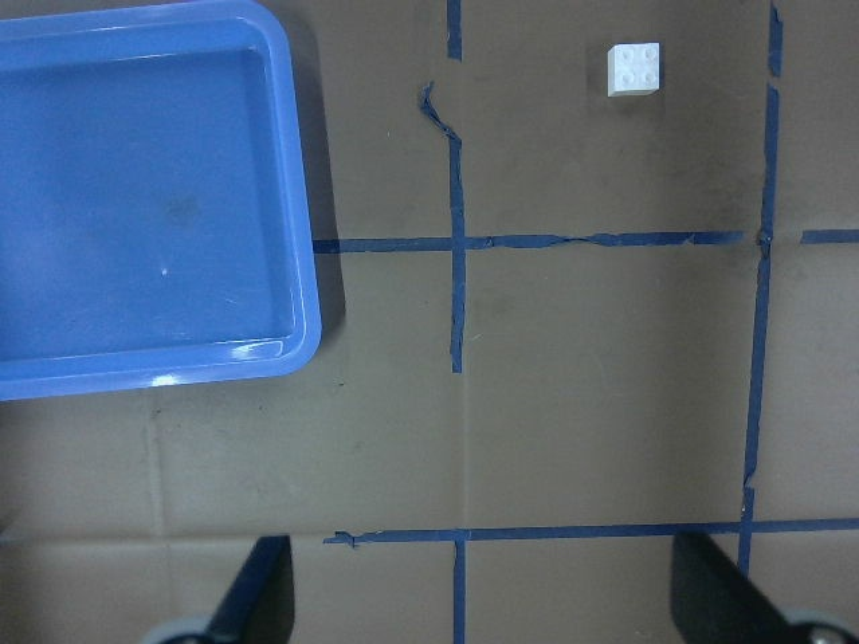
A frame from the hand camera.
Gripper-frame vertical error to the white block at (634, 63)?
Up: 214 mm
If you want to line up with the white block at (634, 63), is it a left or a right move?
Right
